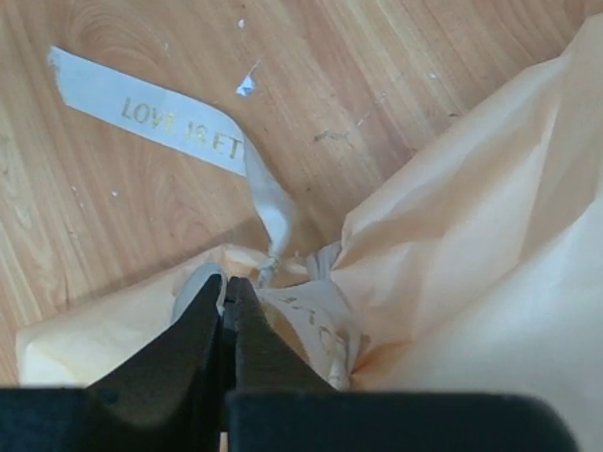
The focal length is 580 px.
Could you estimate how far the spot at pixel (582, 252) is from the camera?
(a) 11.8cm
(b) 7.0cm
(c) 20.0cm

(a) 11.8cm

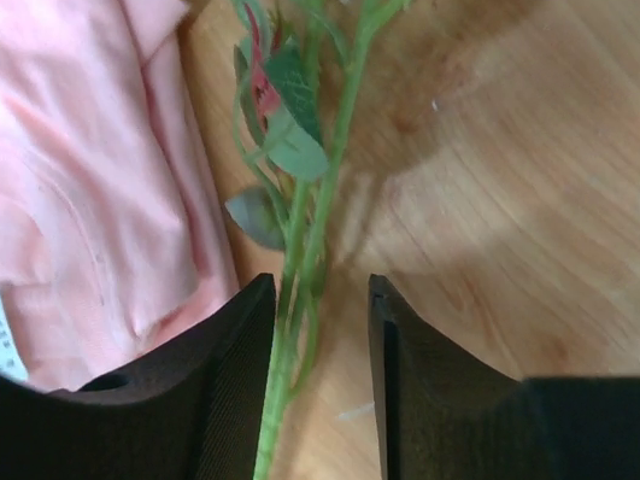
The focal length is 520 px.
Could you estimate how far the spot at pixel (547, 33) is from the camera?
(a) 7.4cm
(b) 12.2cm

(b) 12.2cm

